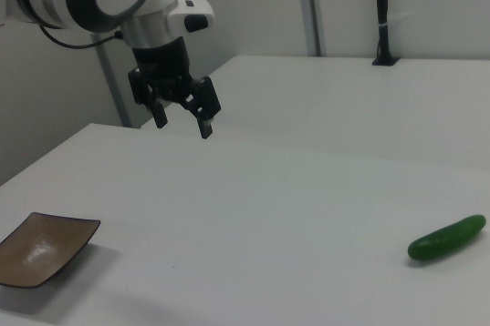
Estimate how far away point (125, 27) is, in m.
0.747
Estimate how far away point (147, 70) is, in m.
0.790
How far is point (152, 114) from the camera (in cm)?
89.4
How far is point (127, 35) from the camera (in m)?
0.755
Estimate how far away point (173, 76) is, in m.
0.797
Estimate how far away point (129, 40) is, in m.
0.761
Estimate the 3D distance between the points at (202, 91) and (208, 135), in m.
0.086
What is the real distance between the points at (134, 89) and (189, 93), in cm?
9.8
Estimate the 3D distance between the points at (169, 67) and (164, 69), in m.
0.007
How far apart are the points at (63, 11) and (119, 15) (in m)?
0.063
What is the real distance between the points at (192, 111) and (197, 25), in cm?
13.5
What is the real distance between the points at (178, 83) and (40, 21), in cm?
20.4
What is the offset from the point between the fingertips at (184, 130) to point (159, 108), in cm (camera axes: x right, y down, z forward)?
-4.1, -3.6, 0.0
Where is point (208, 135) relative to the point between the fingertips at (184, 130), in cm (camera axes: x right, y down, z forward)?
4.2, 1.0, -3.4
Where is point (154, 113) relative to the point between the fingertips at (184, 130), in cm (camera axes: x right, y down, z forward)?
-4.7, -2.7, -0.7
